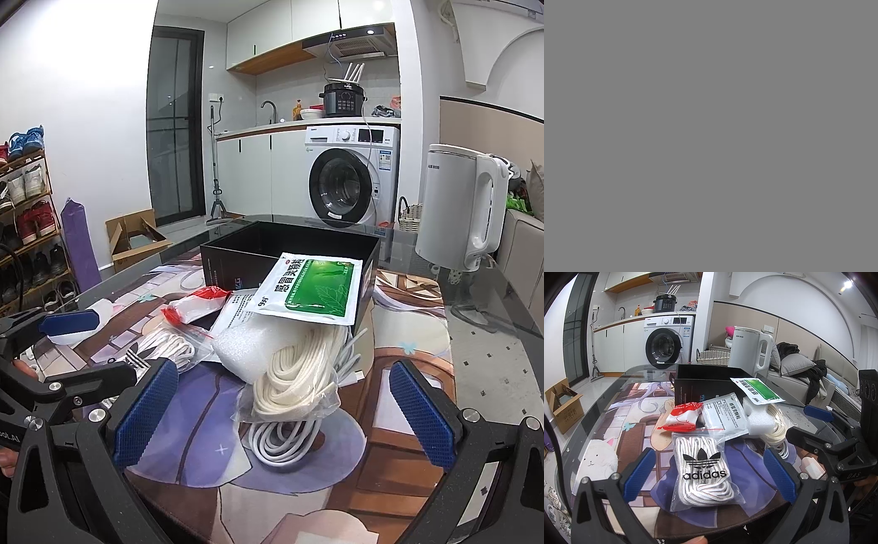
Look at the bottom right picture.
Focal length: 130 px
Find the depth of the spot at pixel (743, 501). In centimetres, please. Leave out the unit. 10.8
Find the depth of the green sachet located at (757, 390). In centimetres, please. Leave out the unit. 20.6
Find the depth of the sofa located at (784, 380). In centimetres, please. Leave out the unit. 119.4
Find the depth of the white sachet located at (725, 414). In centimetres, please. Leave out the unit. 21.6
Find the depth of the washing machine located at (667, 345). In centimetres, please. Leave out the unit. 134.1
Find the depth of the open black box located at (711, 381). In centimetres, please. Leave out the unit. 22.3
